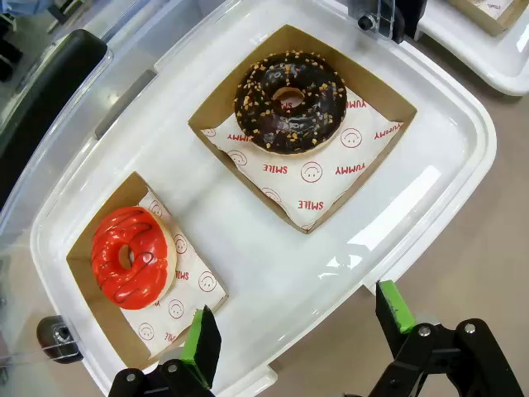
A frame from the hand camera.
1. If the nut-sprinkled chocolate donut located at (285, 131) slid into the red donut located at (136, 287), which way would the red donut located at (136, 287) get knocked from the camera's view, left or right? Format: JSON
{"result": "left"}
2. If this photo were mirrored left-to-right, would the red donut located at (136, 287) then appear to the left of the nut-sprinkled chocolate donut located at (285, 131)? Format: JSON
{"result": "no"}
